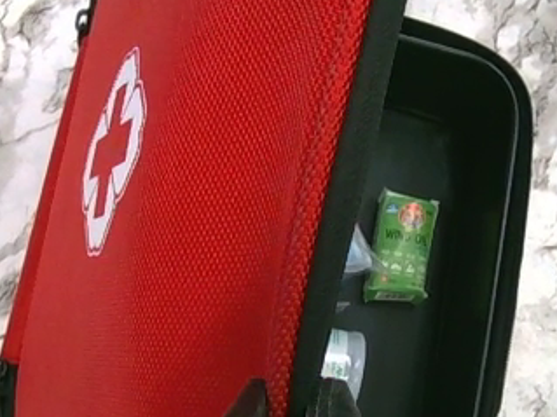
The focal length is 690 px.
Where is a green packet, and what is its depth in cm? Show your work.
Position in the image: (404, 222)
Edges: (394, 301), (408, 195)
Apparent size = √((408 - 394)² + (301 - 195)²) = 107 px
Physical size ≈ 6.2 cm
Depth = focal length × physical size / apparent size = 690 × 6.2 / 107 = 40.0 cm
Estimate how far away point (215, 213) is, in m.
0.148
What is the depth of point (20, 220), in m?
0.391
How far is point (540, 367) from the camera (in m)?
0.427
